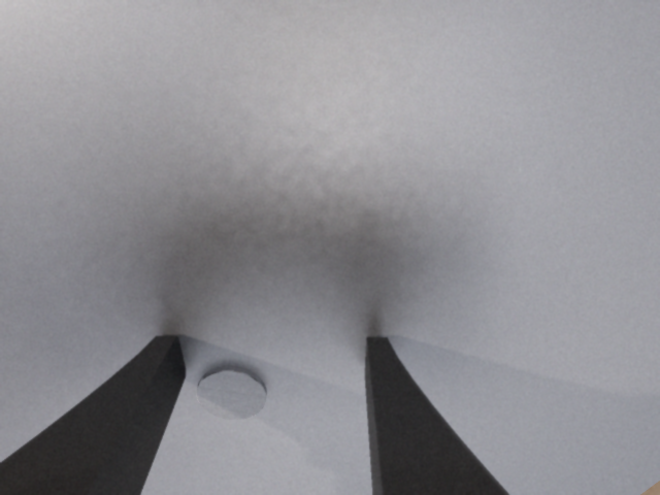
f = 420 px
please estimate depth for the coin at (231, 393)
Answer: 11.3cm.
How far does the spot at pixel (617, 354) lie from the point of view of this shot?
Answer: 11.0cm.
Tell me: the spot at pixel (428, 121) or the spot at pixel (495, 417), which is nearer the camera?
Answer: The spot at pixel (428, 121).
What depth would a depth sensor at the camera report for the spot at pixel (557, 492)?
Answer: 14.0cm.
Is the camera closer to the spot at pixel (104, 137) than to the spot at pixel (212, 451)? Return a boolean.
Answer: True
